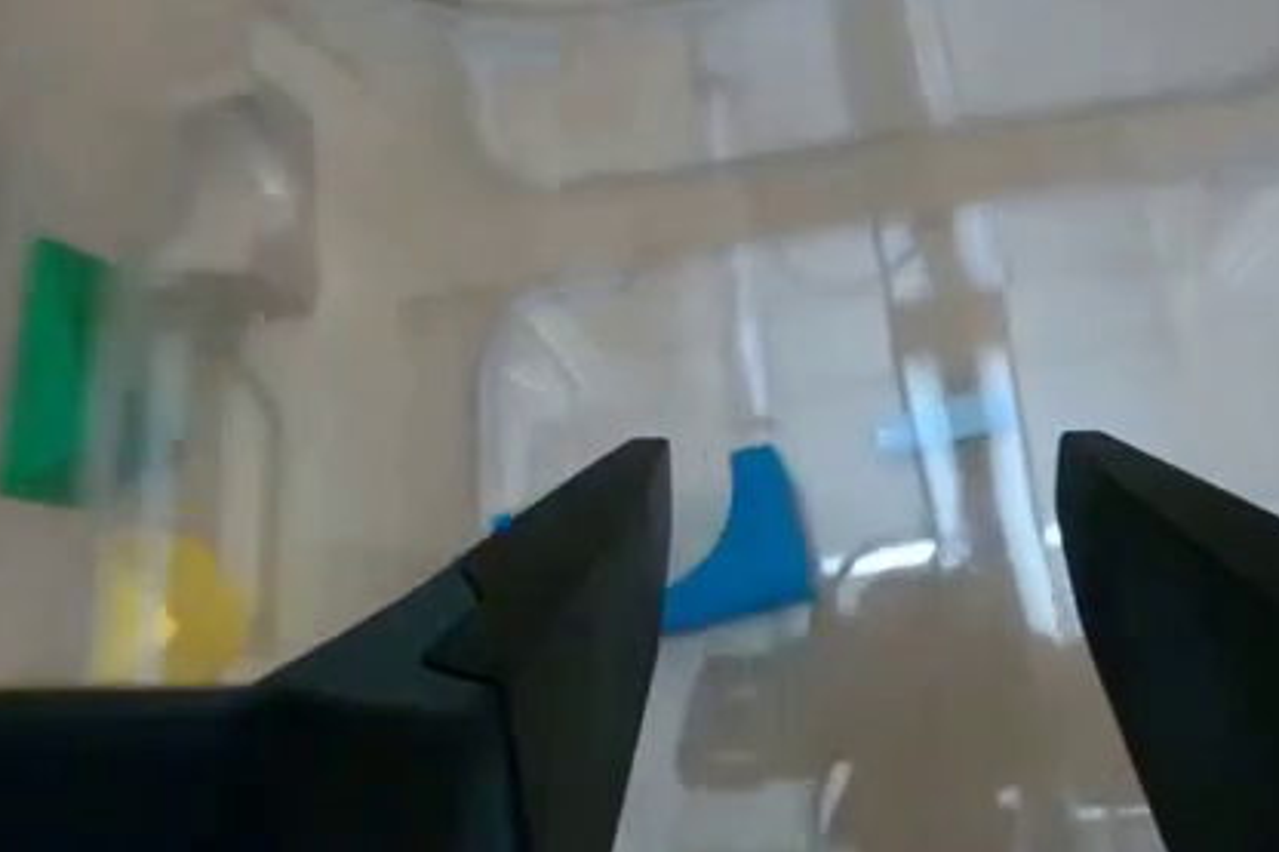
gripper opening for the green block:
1.7 cm
the green block end-to-end length:
6.2 cm
distance from camera to the green block:
22.3 cm
